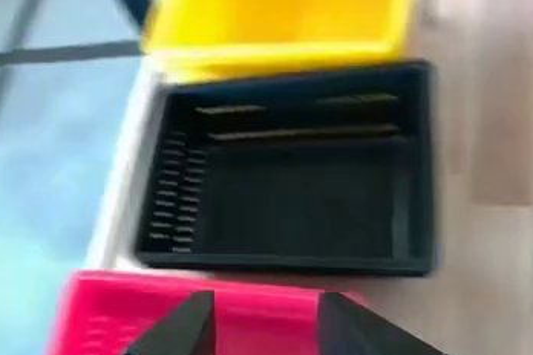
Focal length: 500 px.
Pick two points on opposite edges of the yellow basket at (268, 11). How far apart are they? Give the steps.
Real span ≈ 16.6 cm
Opposite edges: (149, 16), (409, 16)
Apparent span = 409 − 149 = 260 px
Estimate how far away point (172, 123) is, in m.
0.338
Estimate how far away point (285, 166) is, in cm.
36.8
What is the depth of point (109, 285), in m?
0.274
